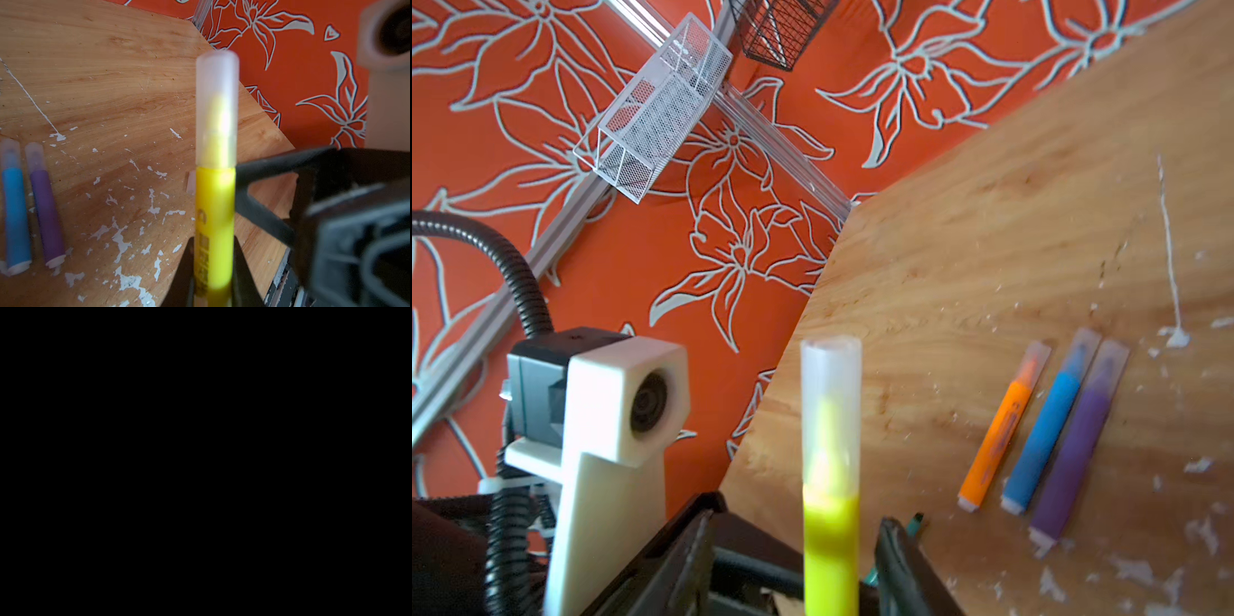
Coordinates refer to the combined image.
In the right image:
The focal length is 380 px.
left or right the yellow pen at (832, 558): right
